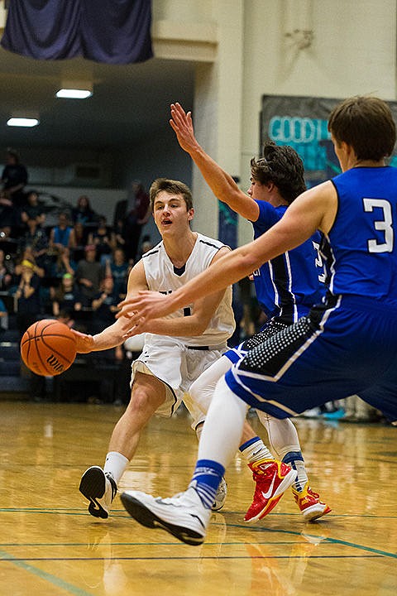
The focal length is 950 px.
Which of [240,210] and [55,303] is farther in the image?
[55,303]

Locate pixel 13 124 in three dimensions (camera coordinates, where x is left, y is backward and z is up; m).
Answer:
(4.33, -22.19, 4.06)

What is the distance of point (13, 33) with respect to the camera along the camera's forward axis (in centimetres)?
1407

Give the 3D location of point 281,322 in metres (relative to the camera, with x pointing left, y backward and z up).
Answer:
(-0.40, -4.51, -0.12)

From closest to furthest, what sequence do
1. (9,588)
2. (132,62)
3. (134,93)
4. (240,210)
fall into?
(9,588), (240,210), (132,62), (134,93)

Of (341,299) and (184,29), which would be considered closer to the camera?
(341,299)

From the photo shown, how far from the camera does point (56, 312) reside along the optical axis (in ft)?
50.5

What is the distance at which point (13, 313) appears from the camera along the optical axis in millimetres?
16562

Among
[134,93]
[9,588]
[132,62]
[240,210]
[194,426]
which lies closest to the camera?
[9,588]

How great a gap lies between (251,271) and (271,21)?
42.4ft

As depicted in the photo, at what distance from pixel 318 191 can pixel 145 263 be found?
1.95m

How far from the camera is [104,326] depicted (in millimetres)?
15164

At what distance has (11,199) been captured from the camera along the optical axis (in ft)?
64.3

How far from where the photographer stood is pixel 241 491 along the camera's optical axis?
5469 millimetres

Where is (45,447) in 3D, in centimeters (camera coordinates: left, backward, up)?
(124, -772, -122)

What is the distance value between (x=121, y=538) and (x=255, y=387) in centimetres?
111

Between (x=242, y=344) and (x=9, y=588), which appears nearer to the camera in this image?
(x=9, y=588)

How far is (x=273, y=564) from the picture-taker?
11.4 feet

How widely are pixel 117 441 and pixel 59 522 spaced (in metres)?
0.47

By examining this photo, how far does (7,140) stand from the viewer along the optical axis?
2436 centimetres

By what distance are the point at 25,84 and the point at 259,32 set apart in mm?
4952

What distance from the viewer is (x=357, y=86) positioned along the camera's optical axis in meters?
15.6

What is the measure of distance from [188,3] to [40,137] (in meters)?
9.96
